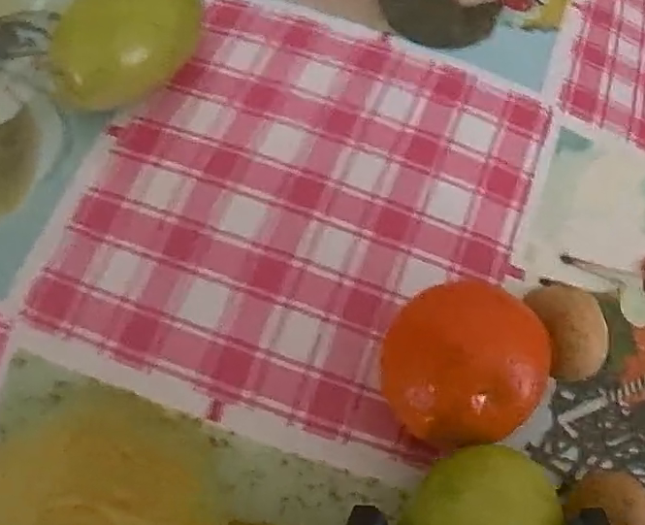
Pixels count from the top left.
> Need depth of point <192, 99> from the camera. (in cm) Format: JSON
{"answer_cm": 17.7}
> camera to point <139, 320> distance pls
(in cm) Format: JSON
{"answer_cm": 15.0}
> Camera-to-point <313, 174> range (cm)? Format: JSON
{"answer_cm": 17.0}
> Where along the depth axis is point <60, 12>, counting from the camera (cm)? Format: JSON
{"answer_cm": 19.0}
> More than 30 cm between the camera and point <32, 106>? Format: JSON
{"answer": false}
> Tell me whether point <439, 104> is closer to the camera than point <638, 472>. Format: JSON
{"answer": false}
> how far apart point <638, 472> and point <439, 104>
(in cm) Format: JSON
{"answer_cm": 12.7}
